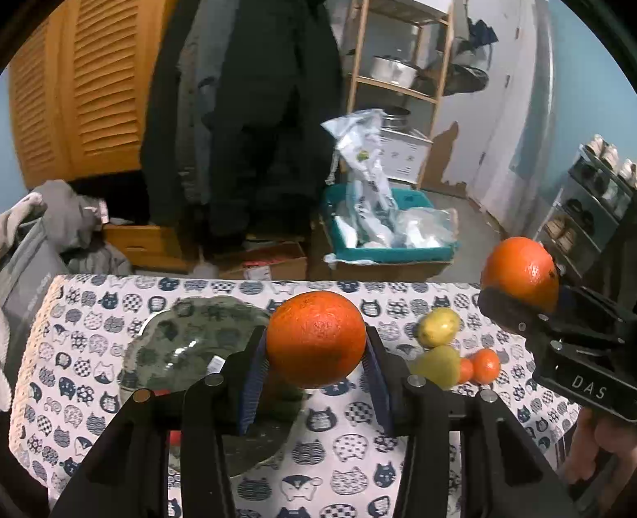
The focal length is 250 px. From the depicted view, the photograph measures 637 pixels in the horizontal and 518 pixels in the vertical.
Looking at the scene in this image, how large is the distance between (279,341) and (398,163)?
2.593ft

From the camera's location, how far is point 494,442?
4.3 cm

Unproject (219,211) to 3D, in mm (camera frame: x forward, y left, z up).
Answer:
(530, 222, 109)

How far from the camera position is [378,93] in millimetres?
847

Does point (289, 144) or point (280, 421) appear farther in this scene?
point (289, 144)

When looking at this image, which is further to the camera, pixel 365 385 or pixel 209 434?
pixel 365 385

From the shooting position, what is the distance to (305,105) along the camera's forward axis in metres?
0.486

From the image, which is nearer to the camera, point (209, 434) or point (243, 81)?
point (209, 434)

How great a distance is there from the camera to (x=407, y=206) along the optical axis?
79.7cm

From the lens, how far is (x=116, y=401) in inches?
9.07

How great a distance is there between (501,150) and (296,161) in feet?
5.609

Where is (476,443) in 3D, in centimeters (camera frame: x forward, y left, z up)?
(4.8, -4.7, -5.3)

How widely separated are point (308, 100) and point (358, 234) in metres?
0.353

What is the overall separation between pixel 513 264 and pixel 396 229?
521 millimetres

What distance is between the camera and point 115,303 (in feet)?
1.074

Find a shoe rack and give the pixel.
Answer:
(595,195)

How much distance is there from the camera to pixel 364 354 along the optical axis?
105 millimetres

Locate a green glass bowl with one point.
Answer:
(180, 343)

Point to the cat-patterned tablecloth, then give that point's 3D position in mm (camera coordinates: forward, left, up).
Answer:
(348, 446), at (238, -37, -222)

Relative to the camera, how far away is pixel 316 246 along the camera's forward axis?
71.7 cm

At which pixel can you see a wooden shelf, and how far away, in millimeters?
[415,93], 627 millimeters
